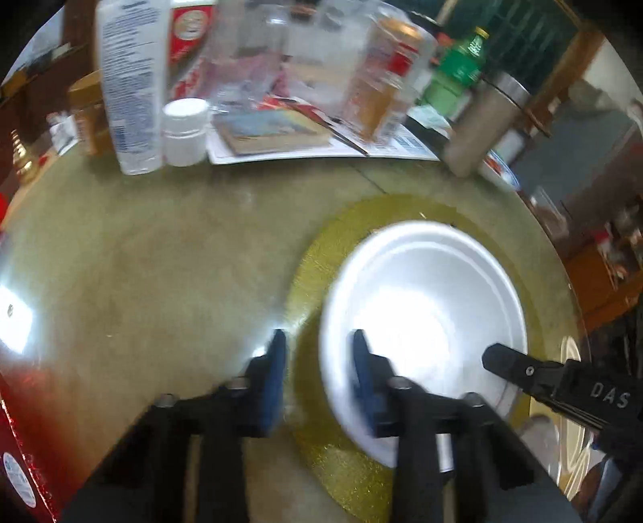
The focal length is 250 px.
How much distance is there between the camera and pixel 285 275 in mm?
182

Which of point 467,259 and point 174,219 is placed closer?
point 467,259

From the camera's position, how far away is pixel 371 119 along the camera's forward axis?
0.24 meters

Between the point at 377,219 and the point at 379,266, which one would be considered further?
the point at 377,219

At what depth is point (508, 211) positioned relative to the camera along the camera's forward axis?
1.267ft

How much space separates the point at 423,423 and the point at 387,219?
0.18 meters

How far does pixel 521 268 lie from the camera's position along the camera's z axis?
30.4cm

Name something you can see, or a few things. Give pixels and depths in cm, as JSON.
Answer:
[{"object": "white plate", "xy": [426, 306], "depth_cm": 15.7}]

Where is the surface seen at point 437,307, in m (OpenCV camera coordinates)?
(0.082, 0.024, 0.157)

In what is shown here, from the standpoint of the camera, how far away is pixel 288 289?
6.99 inches

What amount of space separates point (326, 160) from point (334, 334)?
21.8 centimetres

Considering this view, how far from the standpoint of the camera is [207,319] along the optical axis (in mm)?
150

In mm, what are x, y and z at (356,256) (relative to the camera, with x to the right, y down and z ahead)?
(18, -8, 116)

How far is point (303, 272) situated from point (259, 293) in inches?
1.40

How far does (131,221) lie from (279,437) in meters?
0.20

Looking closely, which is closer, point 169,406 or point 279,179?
point 169,406

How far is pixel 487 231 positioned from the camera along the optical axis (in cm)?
30.4

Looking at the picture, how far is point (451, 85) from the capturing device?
0.44 metres
